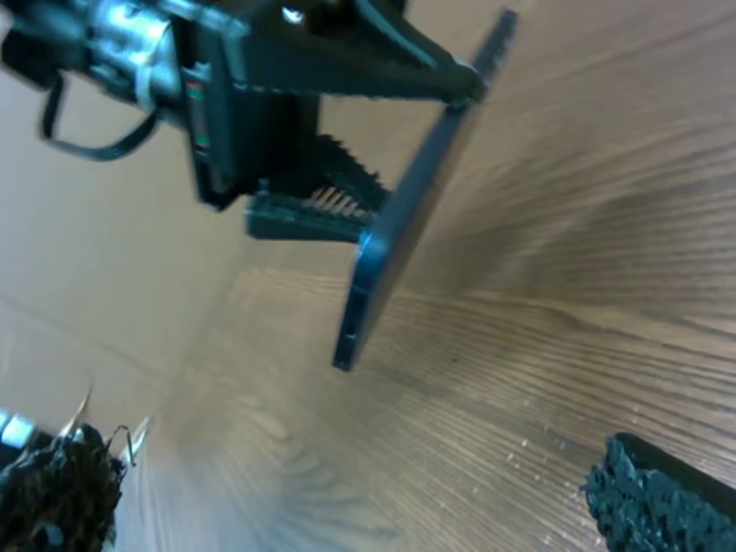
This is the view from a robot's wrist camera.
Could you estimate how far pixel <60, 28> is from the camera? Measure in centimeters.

It's 20.6 cm away.

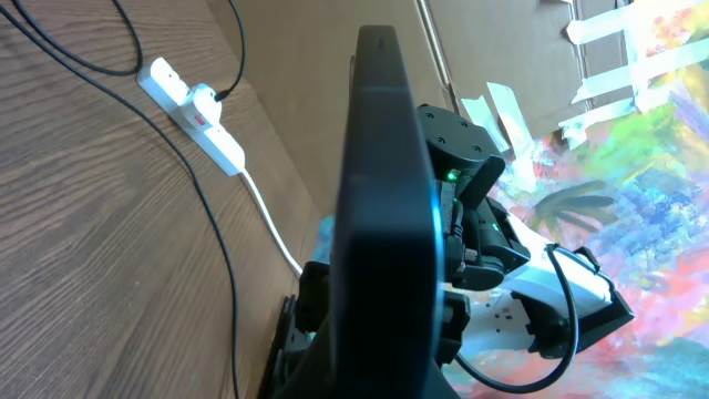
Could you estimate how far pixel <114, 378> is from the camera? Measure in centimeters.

It's 30.5 cm away.

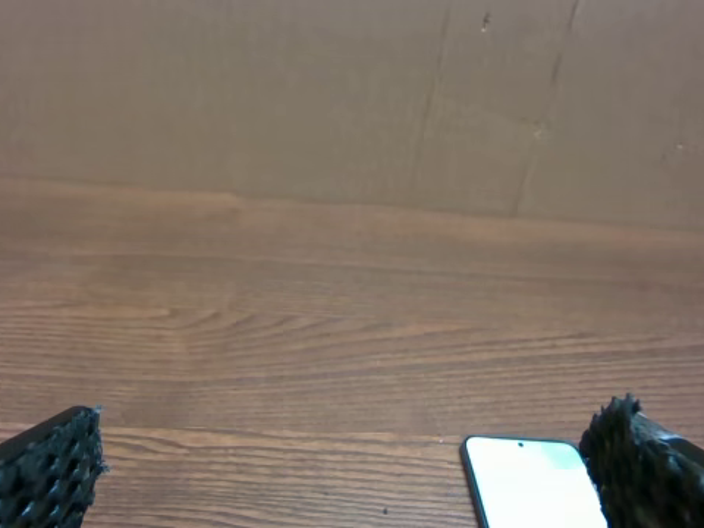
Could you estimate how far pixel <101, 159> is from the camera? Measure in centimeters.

It's 57.5 cm away.

